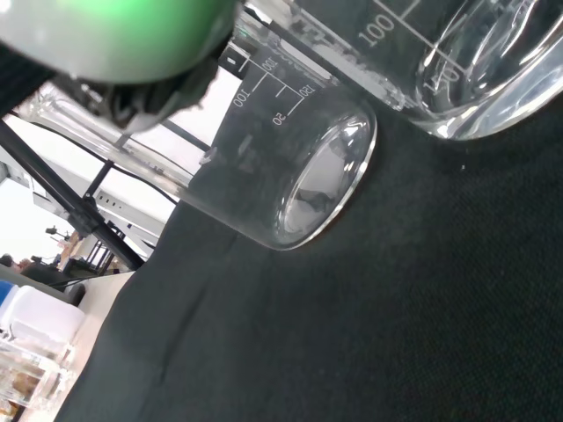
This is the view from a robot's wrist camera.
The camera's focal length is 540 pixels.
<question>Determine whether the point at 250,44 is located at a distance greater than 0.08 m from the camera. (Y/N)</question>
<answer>Y</answer>
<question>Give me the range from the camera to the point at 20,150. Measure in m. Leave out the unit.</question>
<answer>0.61</answer>
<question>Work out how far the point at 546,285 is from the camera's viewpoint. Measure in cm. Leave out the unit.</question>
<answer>9</answer>
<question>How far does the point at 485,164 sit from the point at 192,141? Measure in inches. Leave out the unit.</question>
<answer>4</answer>
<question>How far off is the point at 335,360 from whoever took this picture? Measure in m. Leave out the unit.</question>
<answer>0.13</answer>
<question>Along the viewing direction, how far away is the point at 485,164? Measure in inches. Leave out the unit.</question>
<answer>5</answer>
